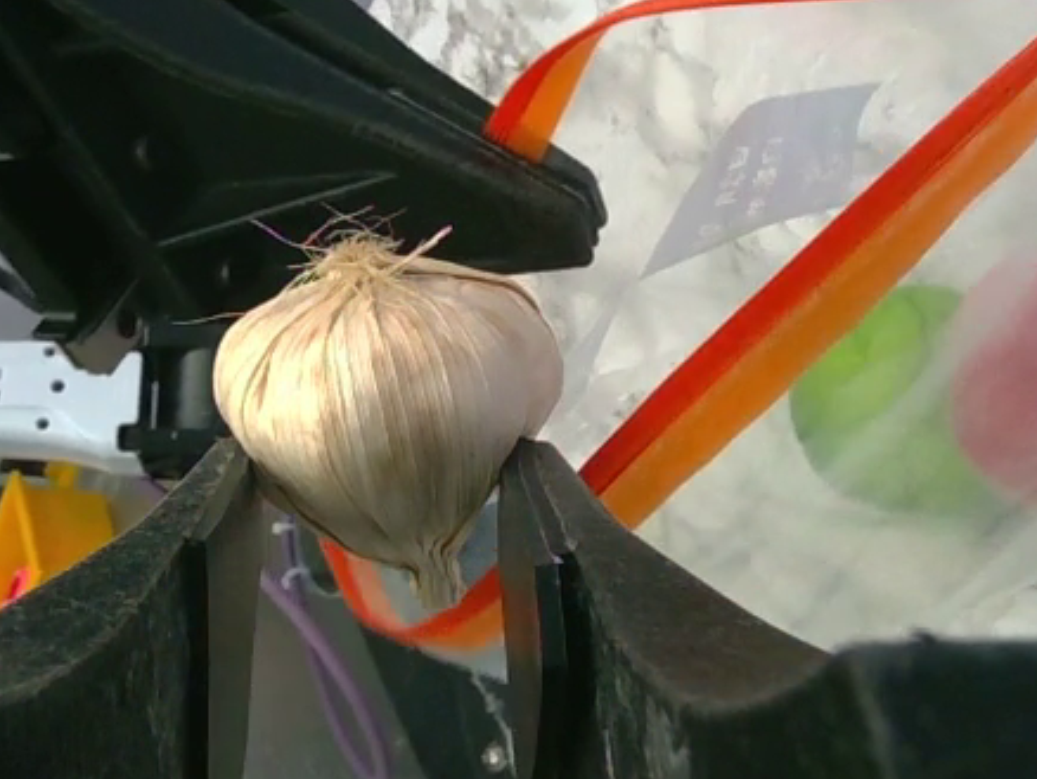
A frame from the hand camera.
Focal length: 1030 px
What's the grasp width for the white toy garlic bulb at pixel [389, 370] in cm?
3.9 cm.
